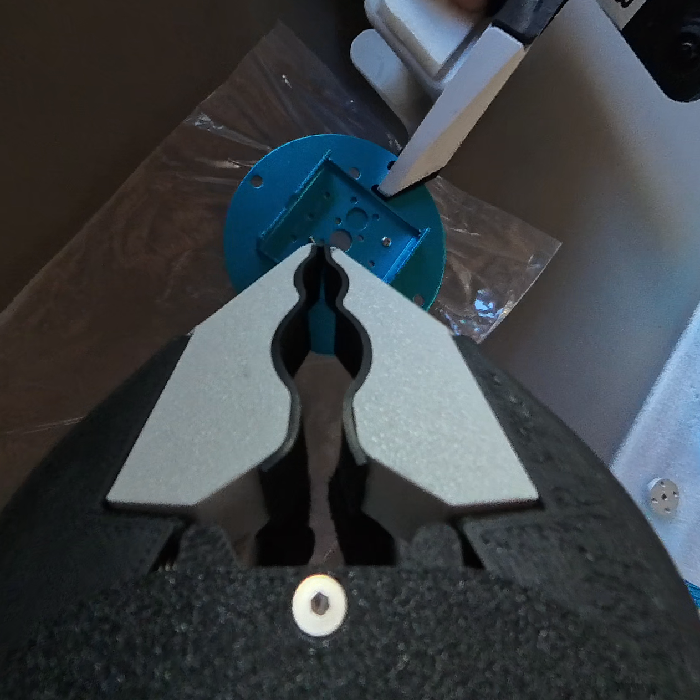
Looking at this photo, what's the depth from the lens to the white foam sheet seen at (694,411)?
Approximately 27.5 centimeters.

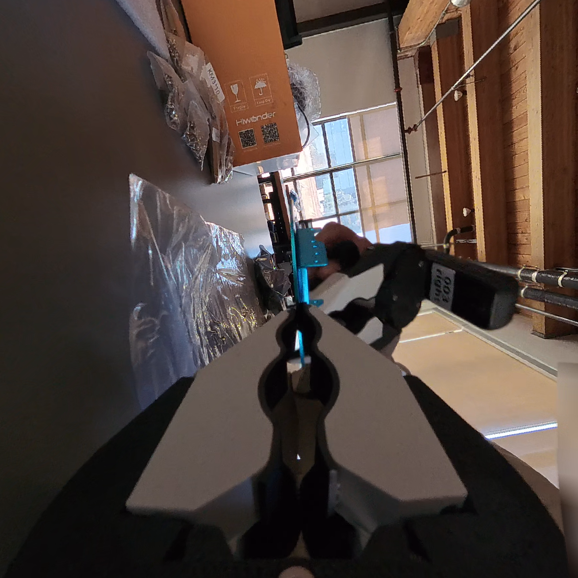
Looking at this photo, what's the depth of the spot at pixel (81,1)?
Approximately 17.2 centimeters.

